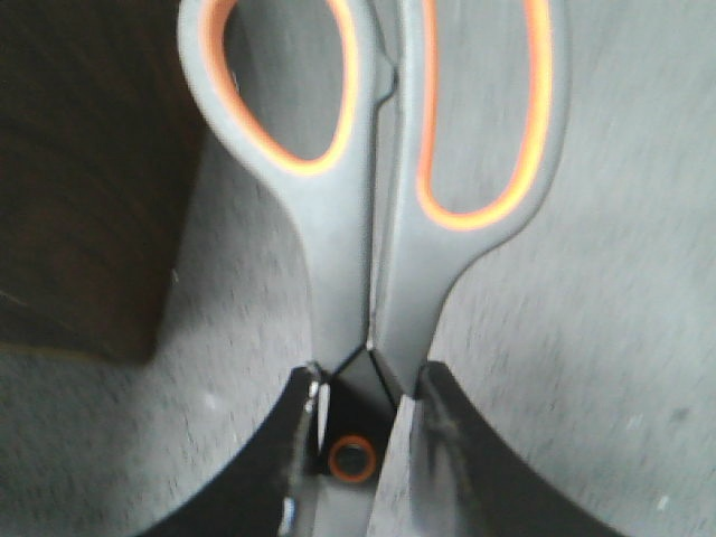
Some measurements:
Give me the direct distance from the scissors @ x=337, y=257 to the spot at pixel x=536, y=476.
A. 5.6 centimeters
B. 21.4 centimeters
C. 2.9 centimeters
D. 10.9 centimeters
A
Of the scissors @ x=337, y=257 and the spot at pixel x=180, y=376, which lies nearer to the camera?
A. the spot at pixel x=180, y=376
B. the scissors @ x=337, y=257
B
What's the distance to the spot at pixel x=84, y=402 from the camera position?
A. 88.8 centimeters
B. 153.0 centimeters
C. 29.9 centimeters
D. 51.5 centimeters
C
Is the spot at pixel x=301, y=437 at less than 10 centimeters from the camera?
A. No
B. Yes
B
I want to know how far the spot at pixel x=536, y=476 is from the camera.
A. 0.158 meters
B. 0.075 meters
B
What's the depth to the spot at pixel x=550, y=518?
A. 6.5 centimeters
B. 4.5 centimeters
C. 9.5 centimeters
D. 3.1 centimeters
A
